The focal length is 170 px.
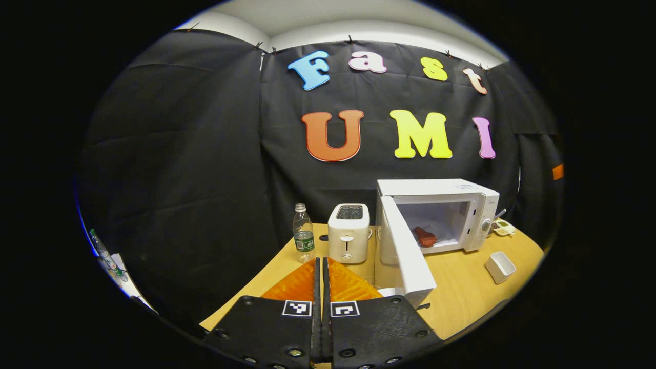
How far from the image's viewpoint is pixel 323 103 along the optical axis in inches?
31.37

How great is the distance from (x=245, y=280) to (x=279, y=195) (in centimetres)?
63.5

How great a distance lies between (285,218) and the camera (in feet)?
3.003

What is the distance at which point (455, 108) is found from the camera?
2.162 feet

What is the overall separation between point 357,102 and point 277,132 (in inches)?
18.80

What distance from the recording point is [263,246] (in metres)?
0.855

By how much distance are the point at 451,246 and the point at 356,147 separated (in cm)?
67.2

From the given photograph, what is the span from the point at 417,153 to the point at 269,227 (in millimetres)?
960

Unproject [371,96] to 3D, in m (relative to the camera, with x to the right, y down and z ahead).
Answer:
(0.245, -0.578, 0.762)

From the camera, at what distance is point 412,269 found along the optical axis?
0.423 feet

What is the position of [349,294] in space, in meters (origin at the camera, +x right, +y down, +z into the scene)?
(0.014, 0.077, 0.081)

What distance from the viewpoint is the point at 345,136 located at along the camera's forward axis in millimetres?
804

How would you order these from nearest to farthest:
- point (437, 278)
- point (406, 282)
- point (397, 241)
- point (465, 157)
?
point (406, 282), point (397, 241), point (437, 278), point (465, 157)

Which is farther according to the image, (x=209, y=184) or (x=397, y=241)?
(x=209, y=184)

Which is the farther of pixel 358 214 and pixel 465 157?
pixel 465 157

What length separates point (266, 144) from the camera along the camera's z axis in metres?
0.827

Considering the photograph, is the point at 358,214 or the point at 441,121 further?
the point at 441,121

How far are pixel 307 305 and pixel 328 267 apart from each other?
0.059 m

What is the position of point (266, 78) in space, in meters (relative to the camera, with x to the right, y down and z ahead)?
(-0.376, -0.767, 0.751)

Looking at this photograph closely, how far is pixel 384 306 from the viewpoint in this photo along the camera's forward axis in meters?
0.060

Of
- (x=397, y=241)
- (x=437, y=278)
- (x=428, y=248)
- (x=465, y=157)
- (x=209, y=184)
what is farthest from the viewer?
(x=465, y=157)

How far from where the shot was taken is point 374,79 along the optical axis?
2.414 ft

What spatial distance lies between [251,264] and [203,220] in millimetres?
412
